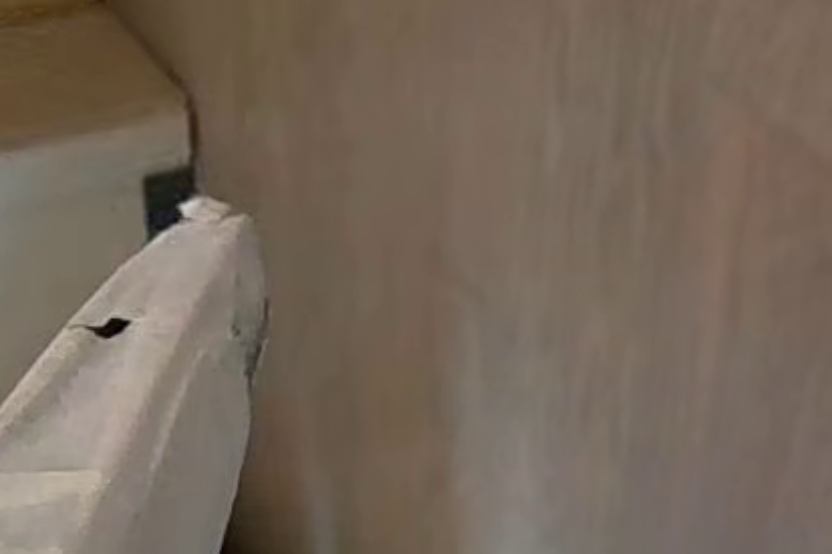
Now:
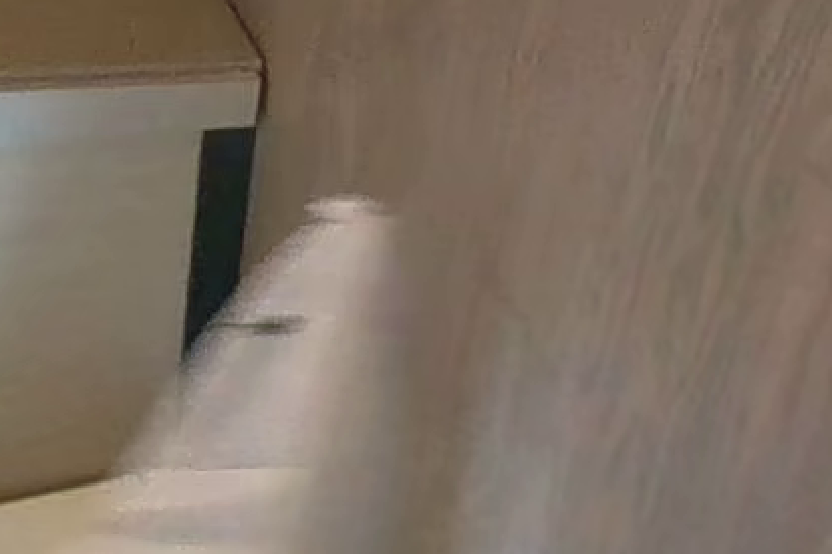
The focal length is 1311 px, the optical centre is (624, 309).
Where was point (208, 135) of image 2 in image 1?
[147, 181]
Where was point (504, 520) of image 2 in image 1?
[496, 494]
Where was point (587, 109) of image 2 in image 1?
[493, 71]
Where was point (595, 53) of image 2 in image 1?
[490, 14]
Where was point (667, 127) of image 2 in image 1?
[570, 70]
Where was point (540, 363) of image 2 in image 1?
[499, 331]
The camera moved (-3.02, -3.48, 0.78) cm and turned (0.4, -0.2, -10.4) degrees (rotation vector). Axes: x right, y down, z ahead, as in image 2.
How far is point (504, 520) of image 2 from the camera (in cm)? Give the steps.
In image 1: (496, 494)
Lens distortion: small
Without the rotation = (496, 494) rotated by (-0.4, 0.2, 10.4) degrees = (468, 477)
Disparity in y = 477 − 520 = -43 px
Pixels from centre = 477 − 309 = 168 px
Depth = (focal length × move down − pixels from centre × move ahead) / disparity = (1311 × (-3.48) − 168 × 0.78) / (-43) = (-4562.28 − 131.04) / (-43) = -4693.32 / (-43) = 109.1 cm
